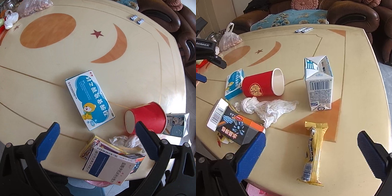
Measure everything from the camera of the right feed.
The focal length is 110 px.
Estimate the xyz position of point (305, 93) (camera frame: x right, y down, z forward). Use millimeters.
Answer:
(25, -10, 256)

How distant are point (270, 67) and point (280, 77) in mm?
96

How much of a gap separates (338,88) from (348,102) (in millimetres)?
43

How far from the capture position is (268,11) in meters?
1.37

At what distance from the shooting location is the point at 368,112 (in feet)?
0.64

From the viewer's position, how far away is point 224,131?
18.1cm

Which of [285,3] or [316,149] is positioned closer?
[316,149]

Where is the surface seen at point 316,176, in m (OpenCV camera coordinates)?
(0.028, 0.108, 0.128)

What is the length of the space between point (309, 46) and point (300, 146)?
14.08 inches

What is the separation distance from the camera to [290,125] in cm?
21.4

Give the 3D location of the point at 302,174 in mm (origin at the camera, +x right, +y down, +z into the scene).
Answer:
(9, 108, 136)

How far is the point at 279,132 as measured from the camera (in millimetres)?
209

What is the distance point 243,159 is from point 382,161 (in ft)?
0.34

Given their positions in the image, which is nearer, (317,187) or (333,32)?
(317,187)

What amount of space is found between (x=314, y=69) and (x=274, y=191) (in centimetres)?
21.5

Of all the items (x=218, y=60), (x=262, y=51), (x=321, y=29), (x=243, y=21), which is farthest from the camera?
(x=243, y=21)

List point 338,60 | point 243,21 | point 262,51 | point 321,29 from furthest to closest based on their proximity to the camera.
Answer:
point 243,21, point 321,29, point 262,51, point 338,60

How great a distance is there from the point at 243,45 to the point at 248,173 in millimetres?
667

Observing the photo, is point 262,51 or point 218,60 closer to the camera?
point 218,60

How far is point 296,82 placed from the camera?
0.932ft

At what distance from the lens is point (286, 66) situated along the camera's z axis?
0.34 m

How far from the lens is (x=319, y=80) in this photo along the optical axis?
16.0 cm

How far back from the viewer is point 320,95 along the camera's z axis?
18.3 cm
